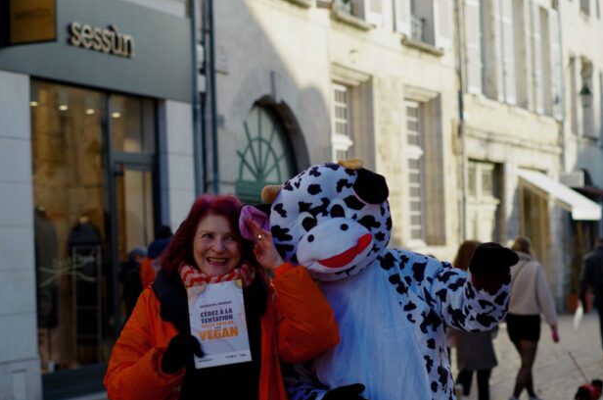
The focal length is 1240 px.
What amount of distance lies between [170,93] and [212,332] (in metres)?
10.0

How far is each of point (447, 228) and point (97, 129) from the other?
34.2 ft

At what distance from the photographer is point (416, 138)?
22157 millimetres

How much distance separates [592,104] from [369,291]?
3067 centimetres

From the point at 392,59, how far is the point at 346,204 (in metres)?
16.1

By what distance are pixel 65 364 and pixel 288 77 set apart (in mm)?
6006

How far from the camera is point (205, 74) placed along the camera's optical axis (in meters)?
14.8

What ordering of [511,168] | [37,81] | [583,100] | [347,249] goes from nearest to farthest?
1. [347,249]
2. [37,81]
3. [511,168]
4. [583,100]

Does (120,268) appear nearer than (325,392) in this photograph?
No

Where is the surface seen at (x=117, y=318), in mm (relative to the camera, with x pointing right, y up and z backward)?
(-1926, -1238, -13000)

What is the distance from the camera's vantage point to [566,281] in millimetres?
29687

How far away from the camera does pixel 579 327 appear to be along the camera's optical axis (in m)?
23.2

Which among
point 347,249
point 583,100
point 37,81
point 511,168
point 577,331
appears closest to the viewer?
point 347,249

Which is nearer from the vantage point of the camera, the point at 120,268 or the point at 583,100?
the point at 120,268

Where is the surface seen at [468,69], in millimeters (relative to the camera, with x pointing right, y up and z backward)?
(3161, 2475, -23470)

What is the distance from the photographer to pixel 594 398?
906 centimetres

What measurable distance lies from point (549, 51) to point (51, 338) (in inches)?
770

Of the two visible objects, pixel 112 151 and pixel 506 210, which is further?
pixel 506 210

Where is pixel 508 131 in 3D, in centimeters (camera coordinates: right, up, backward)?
(434, 143, -2598)

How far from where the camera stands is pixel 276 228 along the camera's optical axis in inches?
171

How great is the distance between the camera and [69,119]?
1247 centimetres

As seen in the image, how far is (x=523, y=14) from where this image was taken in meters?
27.4

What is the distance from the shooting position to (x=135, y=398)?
13.7 feet
